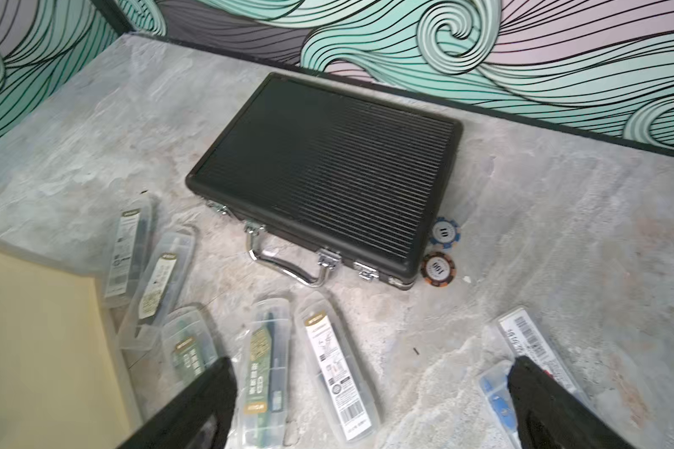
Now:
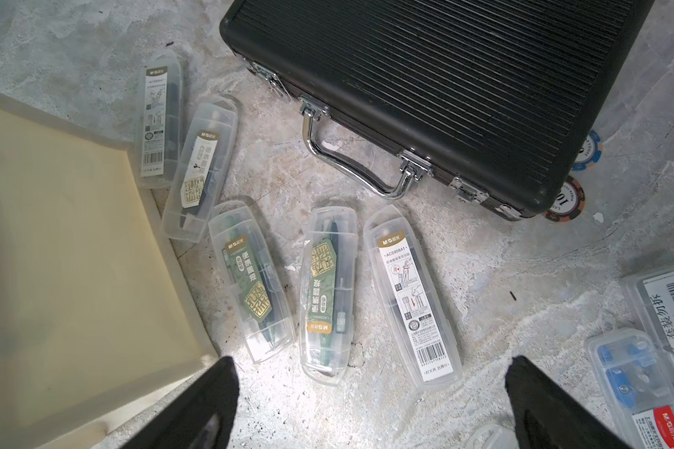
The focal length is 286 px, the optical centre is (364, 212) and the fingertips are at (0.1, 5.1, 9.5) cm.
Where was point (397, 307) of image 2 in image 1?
[322, 376]
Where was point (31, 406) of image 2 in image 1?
out of view
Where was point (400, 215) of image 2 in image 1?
[323, 298]
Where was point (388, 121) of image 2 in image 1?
[306, 230]
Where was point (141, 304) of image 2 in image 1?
[87, 411]
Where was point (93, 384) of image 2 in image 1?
out of view
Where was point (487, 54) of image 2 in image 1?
[365, 182]
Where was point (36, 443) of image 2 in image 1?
out of view
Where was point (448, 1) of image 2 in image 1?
[340, 153]
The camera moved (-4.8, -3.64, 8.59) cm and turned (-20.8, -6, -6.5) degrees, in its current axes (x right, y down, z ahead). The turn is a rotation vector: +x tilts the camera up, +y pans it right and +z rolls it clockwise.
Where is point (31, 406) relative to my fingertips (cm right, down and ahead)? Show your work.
Match in image 1: out of view, so can't triangulate
Depth by eye: about 15.1 cm
Right of the camera: about -17.7 cm
Down from the camera: about 9.6 cm
Offset = (right, down, depth) - fingertips = (-17.7, 9.6, 15.1) - (0.1, 5.1, 9.5) = (-17.8, 4.5, 5.6) cm
Between the fingers? no
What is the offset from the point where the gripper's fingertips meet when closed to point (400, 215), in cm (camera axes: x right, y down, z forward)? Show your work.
Match in image 1: (323, 298)
Lens distortion: small
Corrected for the turn = (323, 298) rotated by (20.8, 6, 6.5) degrees = (351, 188)
Parallax in x = 351 - 400 = -49 px
Pixels from centre = 351 - 364 = -13 px
Depth = (focal length * move right - pixels from centre * move ahead) / parallax = (286 * (-4.8) - (-13) * 8.59) / (-49) = (-1372.8 - (-111.67)) / (-49) = -1261.13 / (-49) = 25.7 cm
Right of the camera = (x - centre x) * depth / focal length = (400 - 364) * 25.7 / 286 = 3.2 cm
Down from the camera = (y - centre y) * depth / focal length = (215 - 212) * 25.7 / 286 = 0.3 cm
Offset = (right, down, depth) - fingertips = (3.2, 0.3, 25.7) - (0.1, 5.1, 9.5) = (3.1, -4.8, 16.2) cm
Between the fingers? no
